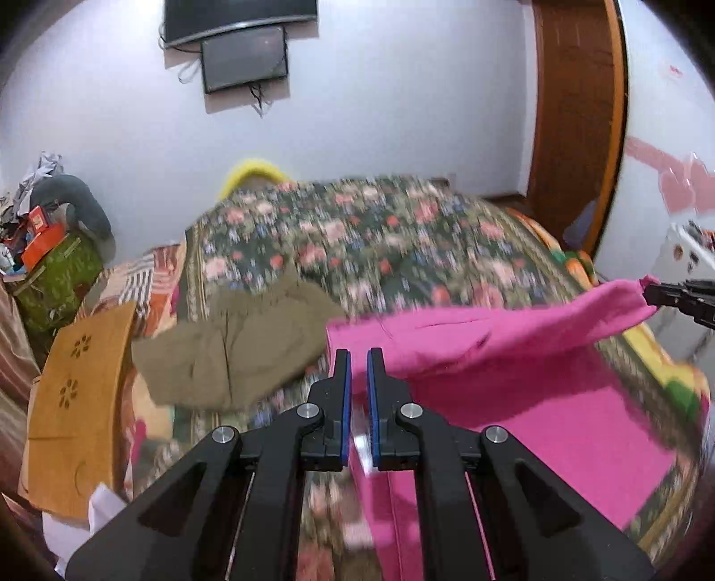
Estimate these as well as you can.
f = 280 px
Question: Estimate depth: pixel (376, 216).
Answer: ~59.1 cm

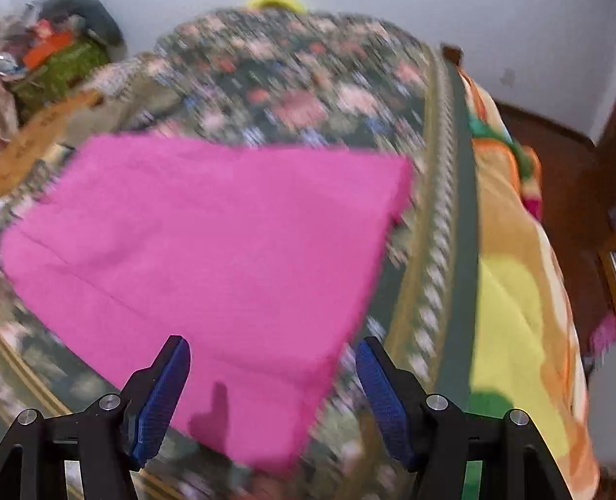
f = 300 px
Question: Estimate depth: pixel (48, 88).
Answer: ~95.4 cm

